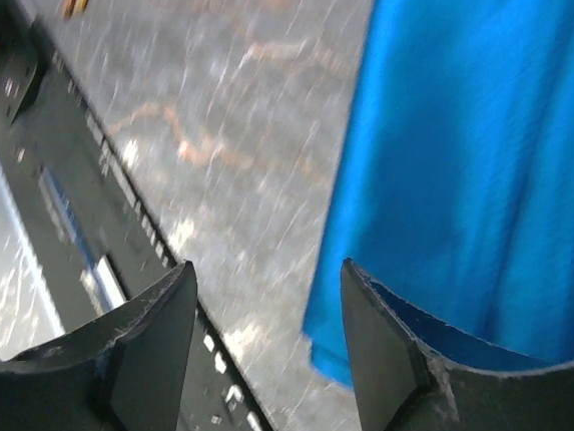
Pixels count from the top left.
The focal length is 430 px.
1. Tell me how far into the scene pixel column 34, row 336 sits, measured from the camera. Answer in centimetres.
32.1
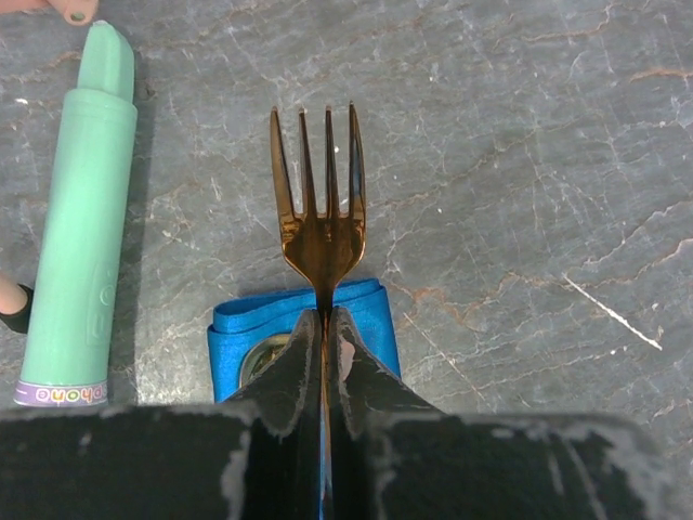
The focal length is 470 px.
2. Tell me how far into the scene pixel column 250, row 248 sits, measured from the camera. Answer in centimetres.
23.9
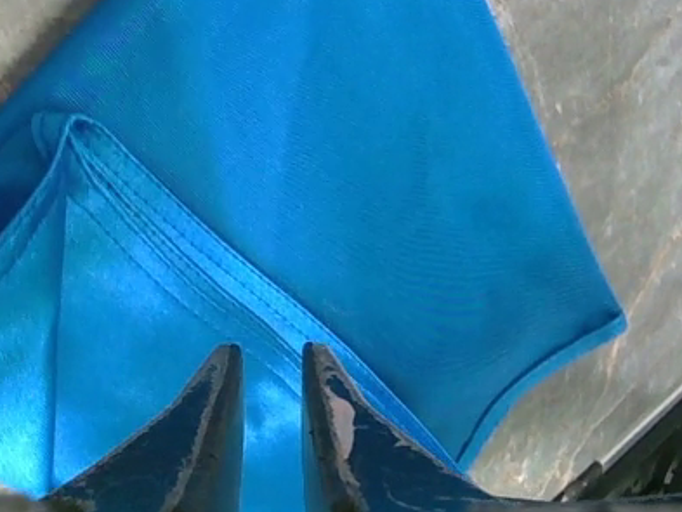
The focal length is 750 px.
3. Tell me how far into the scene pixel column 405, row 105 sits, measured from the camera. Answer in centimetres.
22.5
